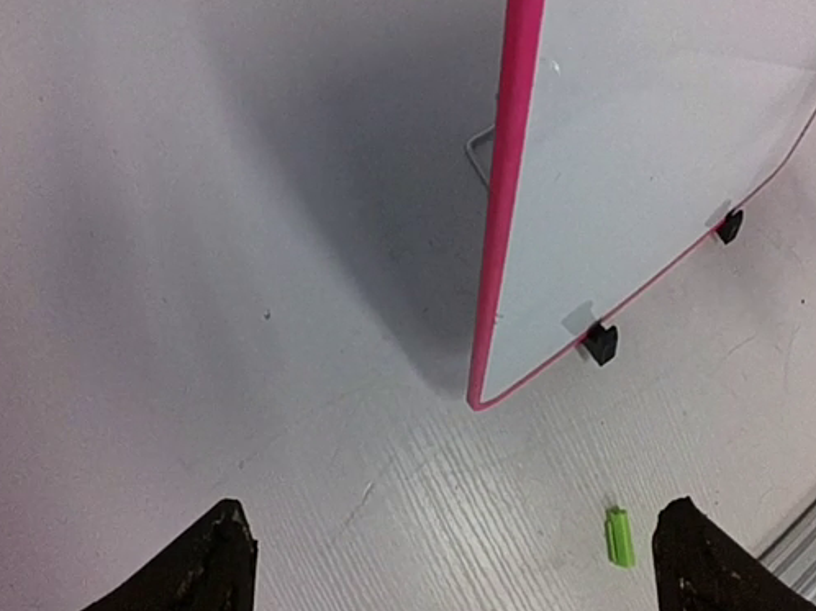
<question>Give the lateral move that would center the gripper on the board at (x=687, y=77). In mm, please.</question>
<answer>For the board at (x=687, y=77): 74 millimeters right.</answer>
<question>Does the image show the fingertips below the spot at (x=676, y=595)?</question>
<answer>No.</answer>
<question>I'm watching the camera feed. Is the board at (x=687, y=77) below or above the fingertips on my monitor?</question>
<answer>The board at (x=687, y=77) appears above the fingertips in the picture.</answer>
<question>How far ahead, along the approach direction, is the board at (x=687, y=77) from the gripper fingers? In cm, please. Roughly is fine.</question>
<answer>It's 11 centimeters.</answer>
